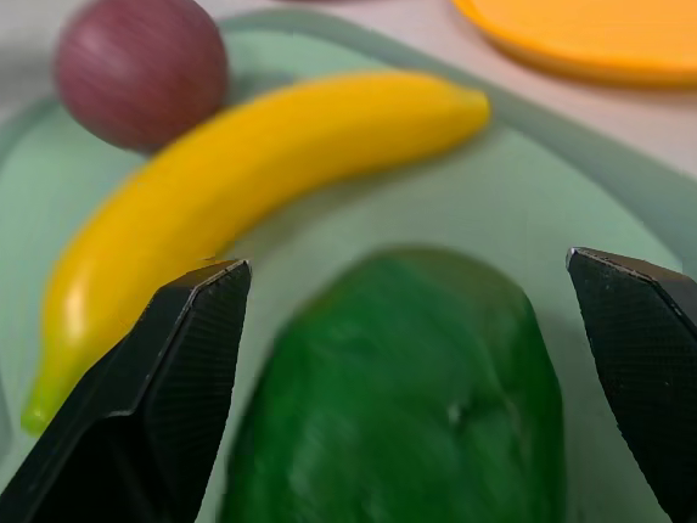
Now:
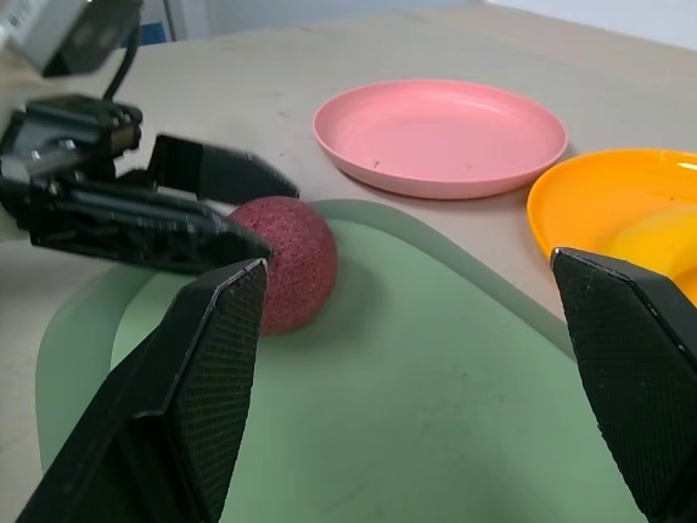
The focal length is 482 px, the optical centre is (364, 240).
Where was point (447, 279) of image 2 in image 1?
[355, 64]
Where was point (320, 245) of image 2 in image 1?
[168, 28]
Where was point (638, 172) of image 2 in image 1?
out of view
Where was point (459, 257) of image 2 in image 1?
[373, 41]
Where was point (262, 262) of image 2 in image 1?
on the gripper
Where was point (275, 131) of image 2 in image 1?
out of view
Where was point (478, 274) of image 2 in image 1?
[392, 52]
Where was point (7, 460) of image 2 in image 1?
out of view
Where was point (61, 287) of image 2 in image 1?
out of view
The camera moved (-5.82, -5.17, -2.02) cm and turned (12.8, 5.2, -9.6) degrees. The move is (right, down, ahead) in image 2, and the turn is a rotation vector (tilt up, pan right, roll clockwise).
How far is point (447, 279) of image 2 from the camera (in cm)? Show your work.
Same point in image 1: (355, 64)
Lens distortion: small
Without the rotation = (355, 64) rotated by (-12.8, -5.2, 9.6) degrees = (332, 175)
Parallax in x = 332 - 447 = -115 px
Pixels from centre = 332 - 364 = -32 px
Depth = (focal length * move right - pixels from centre * move ahead) / parallax = (482 * (-5.82) - (-32) * (-2.02)) / (-115) = (-2805.24 - 64.64) / (-115) = -2869.88 / (-115) = 25.0 cm
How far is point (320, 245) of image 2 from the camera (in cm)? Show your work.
Same point in image 1: (168, 28)
Lens distortion: small
Without the rotation = (168, 28) rotated by (-12.8, -5.2, 9.6) degrees = (161, 110)
Parallax in x = 161 - 320 = -159 px
Pixels from centre = 161 - 364 = -203 px
Depth = (focal length * move right - pixels from centre * move ahead) / parallax = (482 * (-5.82) - (-203) * (-2.02)) / (-159) = (-2805.24 - 410.06) / (-159) = -3215.3 / (-159) = 20.2 cm
